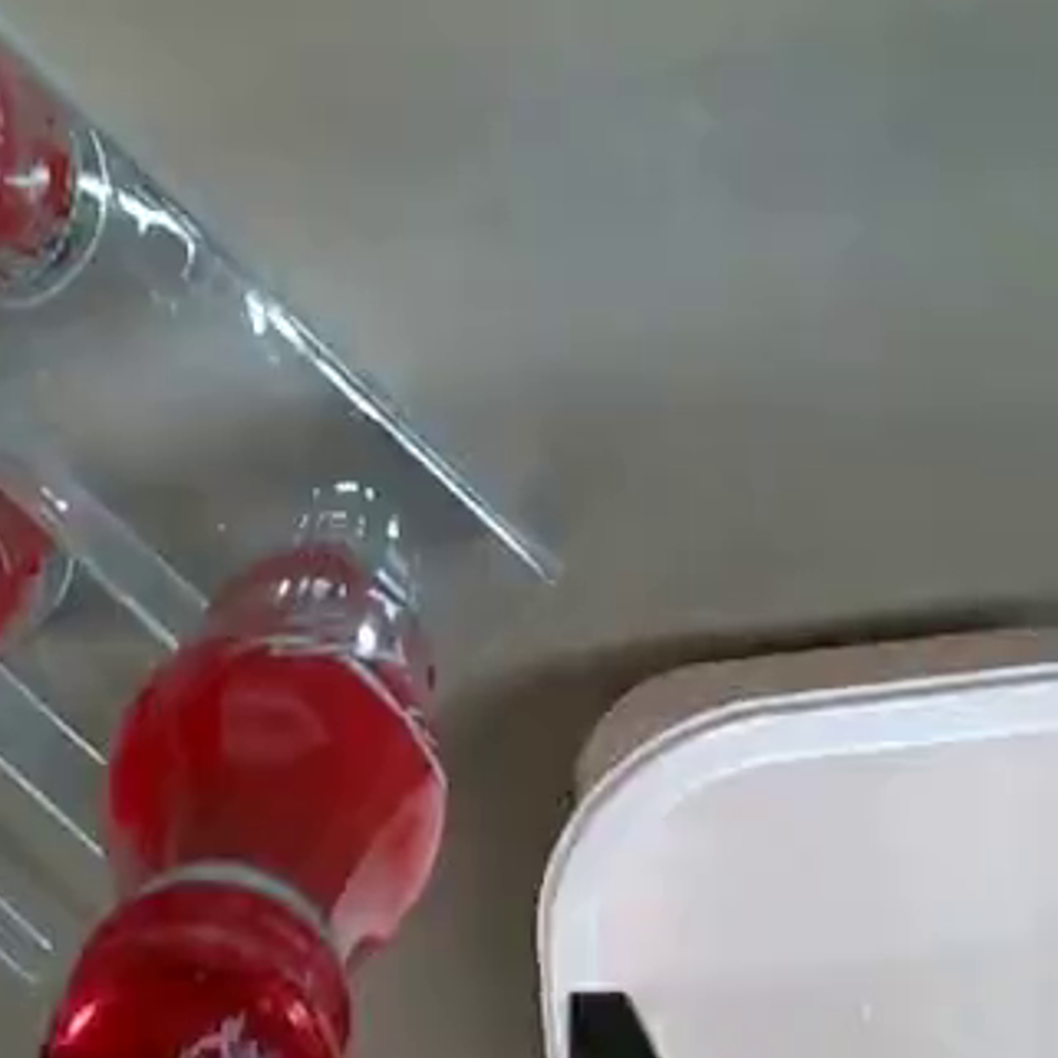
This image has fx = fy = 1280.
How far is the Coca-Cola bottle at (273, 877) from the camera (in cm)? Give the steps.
Physical span ≈ 3.9 cm
Edges: (113, 839), (408, 909)
Apparent span = √((408 − 113)² + (909 − 839)²) = 303 px
Depth = focal length × physical span ÷ apparent span = 1280 × 3.9 ÷ 303 = 16.5 cm
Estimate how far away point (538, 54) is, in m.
0.406
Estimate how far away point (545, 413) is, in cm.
42.8
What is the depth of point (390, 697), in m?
0.185
